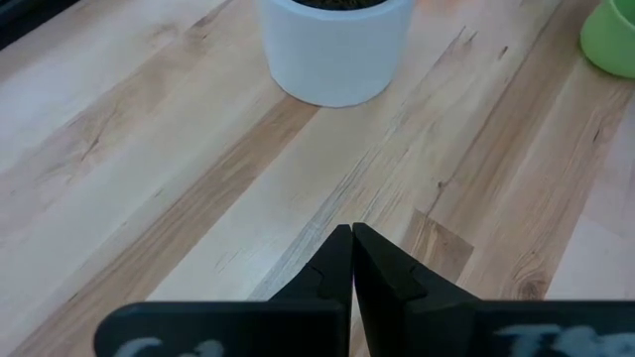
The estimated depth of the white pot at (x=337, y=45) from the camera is 17.6 cm.
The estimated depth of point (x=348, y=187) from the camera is 20.0 cm.
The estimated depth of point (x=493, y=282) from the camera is 17.8 cm.
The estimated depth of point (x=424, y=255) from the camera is 18.4 cm.
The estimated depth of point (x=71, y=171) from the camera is 20.2 cm.
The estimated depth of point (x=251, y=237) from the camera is 18.7 cm.
